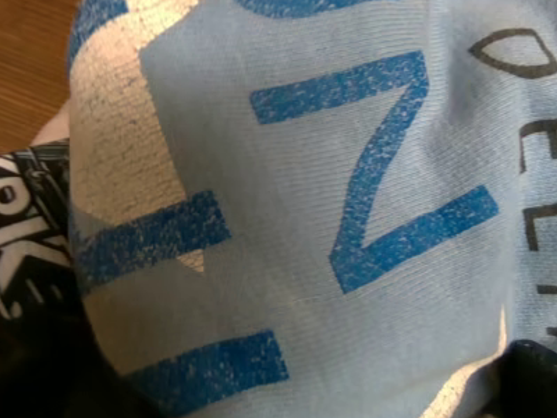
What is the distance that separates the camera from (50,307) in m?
0.12

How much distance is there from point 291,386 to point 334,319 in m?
0.01

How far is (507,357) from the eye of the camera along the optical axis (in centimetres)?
9.3

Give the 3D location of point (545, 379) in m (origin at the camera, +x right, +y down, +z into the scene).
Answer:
(0.048, 0.031, 0.080)

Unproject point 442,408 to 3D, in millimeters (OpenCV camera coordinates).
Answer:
(31, 38, 85)

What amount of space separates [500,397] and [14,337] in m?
0.12

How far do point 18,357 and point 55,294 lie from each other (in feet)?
0.12

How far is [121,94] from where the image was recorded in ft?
0.27

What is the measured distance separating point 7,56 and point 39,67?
19 millimetres

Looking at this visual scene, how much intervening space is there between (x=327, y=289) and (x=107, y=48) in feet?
0.19

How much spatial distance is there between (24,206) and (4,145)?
0.15 metres

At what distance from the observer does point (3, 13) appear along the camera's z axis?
263mm

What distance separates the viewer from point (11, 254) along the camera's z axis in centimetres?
11.7

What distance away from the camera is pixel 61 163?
0.13 m

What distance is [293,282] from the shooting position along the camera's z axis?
0.259ft

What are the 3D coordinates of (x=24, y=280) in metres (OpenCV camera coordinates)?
(-0.064, 0.018, 0.116)

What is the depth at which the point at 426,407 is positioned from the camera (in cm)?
8.3

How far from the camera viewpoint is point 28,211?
0.398ft
